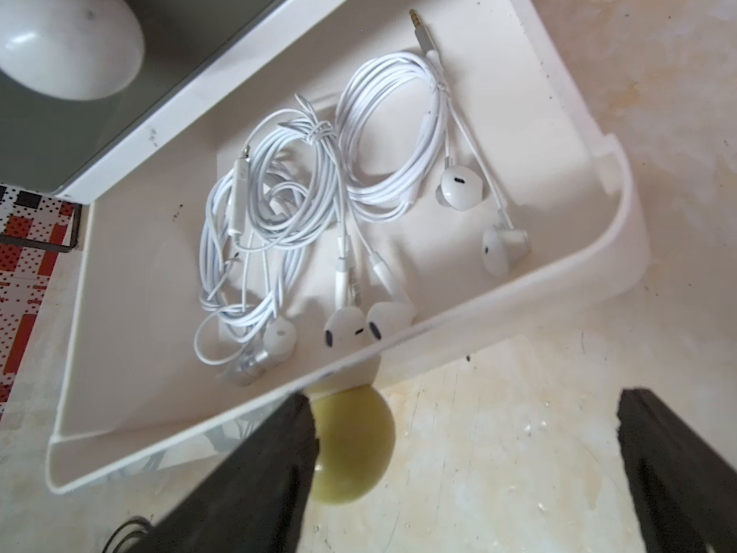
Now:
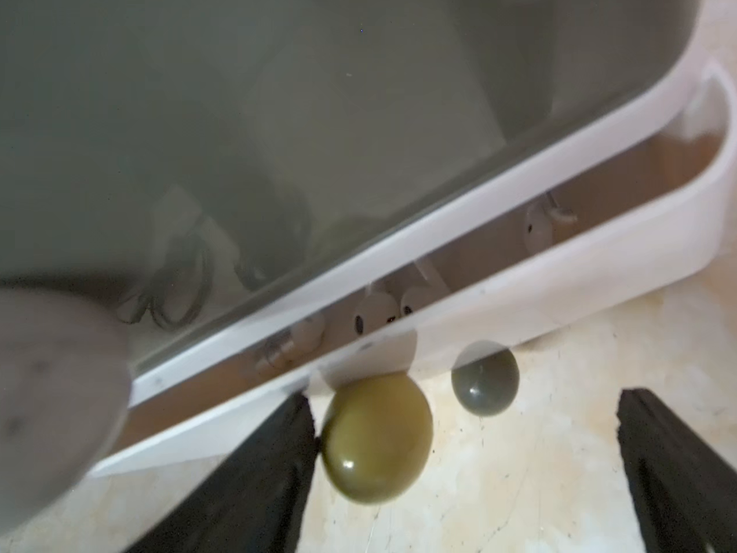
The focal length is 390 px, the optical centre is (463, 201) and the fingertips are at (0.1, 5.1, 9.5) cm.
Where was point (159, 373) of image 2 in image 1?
[153, 122]
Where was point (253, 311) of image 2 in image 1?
[218, 57]
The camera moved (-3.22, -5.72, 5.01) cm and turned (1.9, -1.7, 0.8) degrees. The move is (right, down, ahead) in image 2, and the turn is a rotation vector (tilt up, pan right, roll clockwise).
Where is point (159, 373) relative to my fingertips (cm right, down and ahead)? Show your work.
Same point in image 1: (153, 122)
Lens distortion: small, but non-square pixels can throw off triangulation
Depth ≈ 9.1 cm
Right of the camera ≈ -7.1 cm
Down from the camera ≈ 3.7 cm
From the fingertips = (right, down, depth) − fingertips = (-7.1, 3.7, 9.1) − (0.1, 5.1, 9.5) = (-7.2, -1.4, -0.4) cm
Is that point where the fingertips would close? no
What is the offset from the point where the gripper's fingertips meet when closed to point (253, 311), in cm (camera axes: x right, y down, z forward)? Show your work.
Same point in image 1: (218, 57)
Lens distortion: small, but non-square pixels can throw off triangulation
Depth ≈ 7.7 cm
Right of the camera ≈ -4.1 cm
Down from the camera ≈ 2.0 cm
From the fingertips = (right, down, depth) − fingertips = (-4.1, 2.0, 7.7) − (0.1, 5.1, 9.5) = (-4.2, -3.1, -1.8) cm
Is that point where the fingertips would close? no
